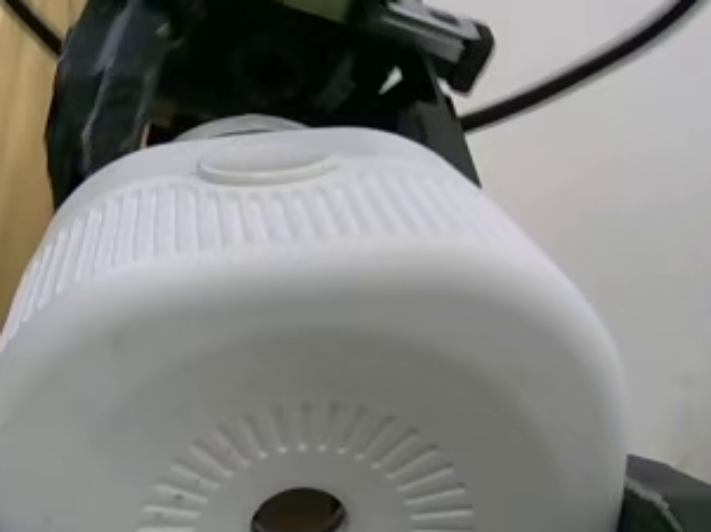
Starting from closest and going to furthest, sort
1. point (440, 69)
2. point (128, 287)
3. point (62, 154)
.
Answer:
point (128, 287) < point (62, 154) < point (440, 69)

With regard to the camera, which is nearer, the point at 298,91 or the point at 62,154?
the point at 62,154

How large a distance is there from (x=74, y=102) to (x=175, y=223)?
8.0cm

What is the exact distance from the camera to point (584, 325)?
0.080 metres

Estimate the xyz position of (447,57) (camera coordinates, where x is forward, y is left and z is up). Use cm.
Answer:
(19.4, -1.7, 4.0)

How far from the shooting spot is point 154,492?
78mm

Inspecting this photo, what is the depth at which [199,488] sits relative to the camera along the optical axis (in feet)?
0.259

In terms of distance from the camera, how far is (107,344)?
7.3cm

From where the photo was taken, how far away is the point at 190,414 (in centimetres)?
7.7

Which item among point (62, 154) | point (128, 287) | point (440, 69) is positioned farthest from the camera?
point (440, 69)

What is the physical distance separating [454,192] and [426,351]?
0.018m

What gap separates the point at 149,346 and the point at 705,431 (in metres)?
0.278

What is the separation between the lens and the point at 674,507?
8.2 centimetres

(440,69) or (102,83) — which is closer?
(102,83)

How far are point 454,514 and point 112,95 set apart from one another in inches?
3.86

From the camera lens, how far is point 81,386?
0.241 ft

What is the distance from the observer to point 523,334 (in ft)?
0.257

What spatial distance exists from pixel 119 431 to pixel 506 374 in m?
0.033

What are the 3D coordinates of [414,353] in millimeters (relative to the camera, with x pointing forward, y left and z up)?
(78, -5, -7)

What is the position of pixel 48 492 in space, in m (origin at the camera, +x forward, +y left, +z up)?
(0.075, 0.026, -0.019)

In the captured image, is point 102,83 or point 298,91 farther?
point 298,91

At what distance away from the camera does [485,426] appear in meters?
0.081
